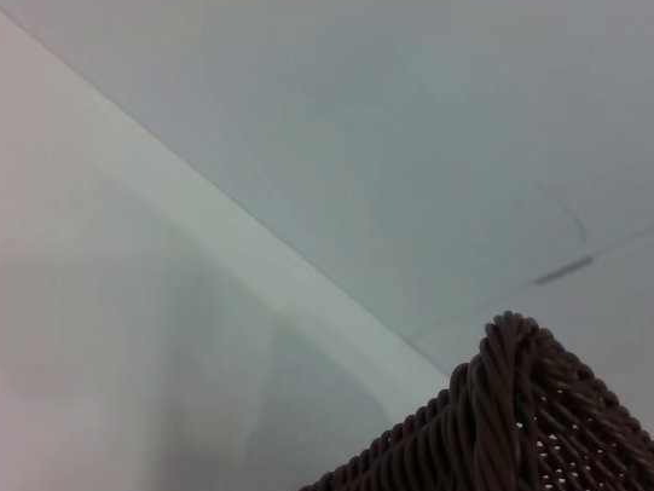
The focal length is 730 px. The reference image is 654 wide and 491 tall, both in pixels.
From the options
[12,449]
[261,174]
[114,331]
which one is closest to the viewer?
[12,449]

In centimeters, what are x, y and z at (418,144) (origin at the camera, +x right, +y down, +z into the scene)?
(5.5, -6.0, 44.2)

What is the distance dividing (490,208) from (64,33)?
0.277m

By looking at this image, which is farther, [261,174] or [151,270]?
[261,174]

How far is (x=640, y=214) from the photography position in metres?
0.500

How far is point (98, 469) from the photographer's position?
0.908 ft

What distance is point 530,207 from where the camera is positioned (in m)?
0.488

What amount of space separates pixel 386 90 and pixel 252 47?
0.256ft

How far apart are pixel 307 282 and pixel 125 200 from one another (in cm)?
16.6

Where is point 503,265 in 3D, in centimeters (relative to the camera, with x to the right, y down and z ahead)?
(12.6, 1.4, 52.9)

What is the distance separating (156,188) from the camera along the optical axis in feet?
1.317

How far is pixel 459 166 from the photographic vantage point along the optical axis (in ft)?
1.501

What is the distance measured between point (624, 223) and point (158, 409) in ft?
1.119

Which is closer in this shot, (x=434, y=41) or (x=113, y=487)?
(x=113, y=487)

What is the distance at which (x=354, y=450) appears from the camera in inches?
17.52

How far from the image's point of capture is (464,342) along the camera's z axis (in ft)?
1.951

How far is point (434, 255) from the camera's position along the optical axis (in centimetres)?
51.7

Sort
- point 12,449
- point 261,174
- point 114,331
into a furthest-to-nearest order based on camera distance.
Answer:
point 261,174, point 114,331, point 12,449

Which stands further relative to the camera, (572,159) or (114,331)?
(572,159)

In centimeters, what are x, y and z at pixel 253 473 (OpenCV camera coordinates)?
(-3.6, 11.0, 35.3)

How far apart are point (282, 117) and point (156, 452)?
20.2 cm

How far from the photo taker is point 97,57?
38.4cm

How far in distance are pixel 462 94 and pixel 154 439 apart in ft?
0.815
